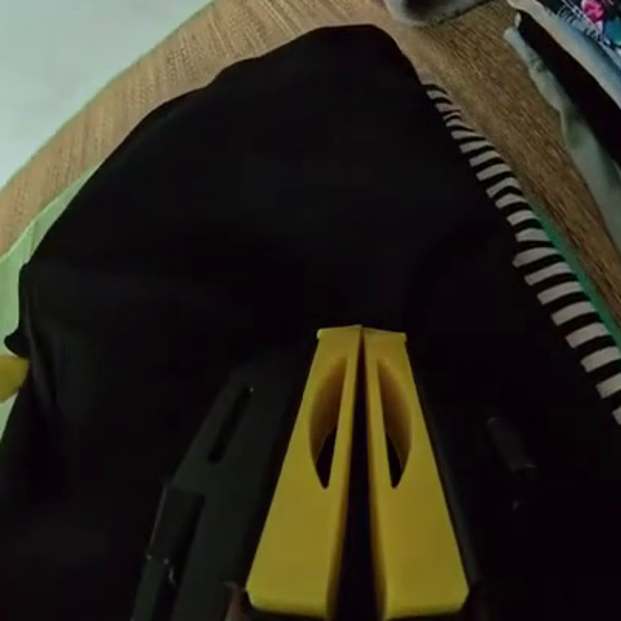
In this image, the depth of the spot at (405,217) is roughly 218 millimetres.
Seen from the camera, the spot at (240,275) lies at a depth of 241 millimetres.
The spot at (128,99) is at a depth of 912 millimetres.
The spot at (481,57) has a depth from the camera of 448 millimetres.
The estimated depth of the spot at (234,320) from the camera is 233 millimetres.
The z-distance from the camera to the spot at (373,278) is 215 millimetres.
The range from the camera to the spot at (25,285) is 303 millimetres.
The estimated distance from the spot at (373,278) to the spot at (25,285) is 266 millimetres.
